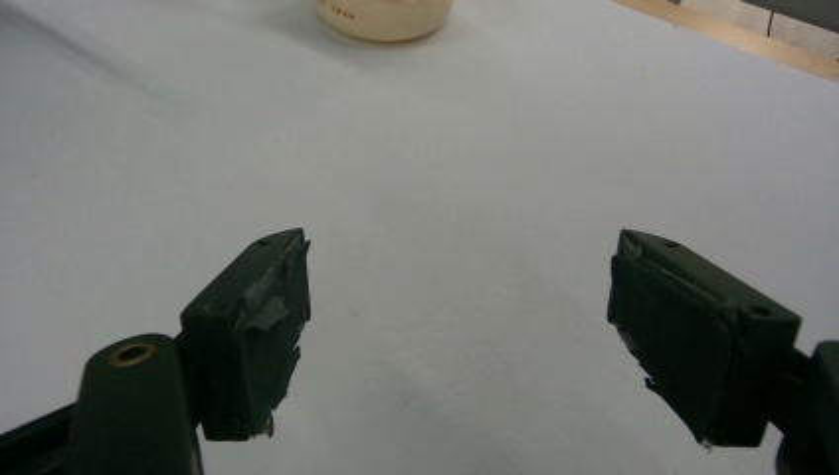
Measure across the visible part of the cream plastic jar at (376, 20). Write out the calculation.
Real size ≈ 7.9 cm
Opposite edges: (325, 20), (442, 20)
Size in pixels = 442 − 325 = 117 px
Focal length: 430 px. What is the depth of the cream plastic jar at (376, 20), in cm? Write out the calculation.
Distance from the camera = focal length × real size ÷ size in pixels = 430 × 7.9 ÷ 117 = 29.0 cm
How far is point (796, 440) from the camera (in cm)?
6.2
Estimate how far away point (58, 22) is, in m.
0.28
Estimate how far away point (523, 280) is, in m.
0.19
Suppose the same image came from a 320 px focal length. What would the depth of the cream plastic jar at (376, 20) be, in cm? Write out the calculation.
Distance from the camera = focal length × real size ÷ size in pixels = 320 × 7.9 ÷ 117 = 21.6 cm
